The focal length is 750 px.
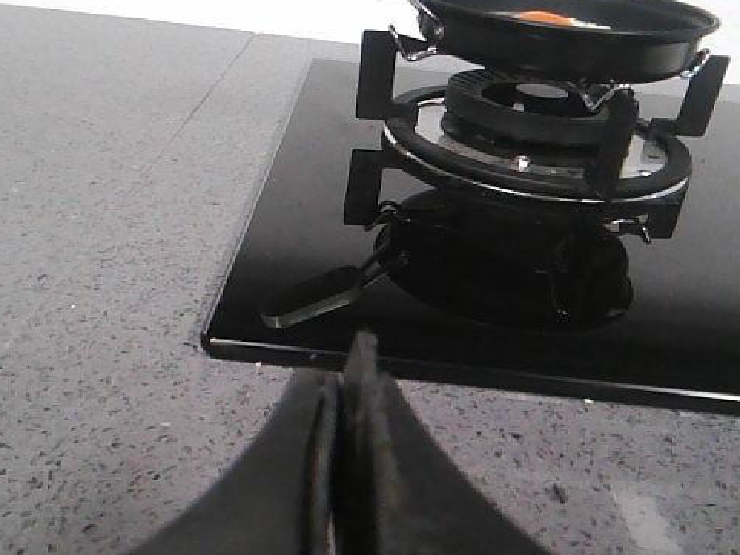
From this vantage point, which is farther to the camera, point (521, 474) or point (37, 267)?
point (37, 267)

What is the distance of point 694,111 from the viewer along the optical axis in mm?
461

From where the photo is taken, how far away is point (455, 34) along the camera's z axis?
37.4cm

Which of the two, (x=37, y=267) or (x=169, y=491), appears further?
(x=37, y=267)

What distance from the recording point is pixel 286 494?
0.080 m

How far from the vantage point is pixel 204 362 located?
0.794 feet

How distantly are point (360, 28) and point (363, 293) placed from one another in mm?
475

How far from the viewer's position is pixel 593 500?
209 millimetres

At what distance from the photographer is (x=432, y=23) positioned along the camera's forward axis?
386mm

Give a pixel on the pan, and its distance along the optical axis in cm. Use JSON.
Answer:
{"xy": [559, 28], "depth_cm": 34.8}

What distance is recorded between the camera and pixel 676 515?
20.7 centimetres

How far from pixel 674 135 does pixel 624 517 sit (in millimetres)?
328

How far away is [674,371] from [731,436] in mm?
28

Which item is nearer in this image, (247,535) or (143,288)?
(247,535)

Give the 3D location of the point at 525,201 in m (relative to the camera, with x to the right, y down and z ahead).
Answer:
(0.077, -0.038, 0.375)

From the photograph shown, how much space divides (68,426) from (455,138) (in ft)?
0.916

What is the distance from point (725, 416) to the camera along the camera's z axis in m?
0.249

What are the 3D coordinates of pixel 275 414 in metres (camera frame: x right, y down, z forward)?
(-0.013, 0.019, 0.105)
